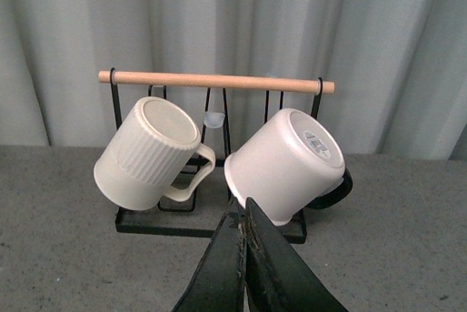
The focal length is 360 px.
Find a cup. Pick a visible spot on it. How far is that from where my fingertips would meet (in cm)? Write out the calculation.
Where the fingertips would meet: pixel (231, 206), depth ≈ 10.0 cm
Cup: pixel (157, 138), depth ≈ 33.0 cm
Forward = object depth − fingertip depth = 33.0 − 10.0 = 23.0 cm
Right of the fingertips ≈ -4.9 cm
Down from the fingertips ≈ -1.0 cm
Total distance = √(forward² + right² + down²) = √(23.0² + (-4.9)² + (-1.0)²) = 23.5 cm
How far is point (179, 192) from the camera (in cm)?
41.5
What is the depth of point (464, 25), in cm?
47.3
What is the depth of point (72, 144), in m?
0.586
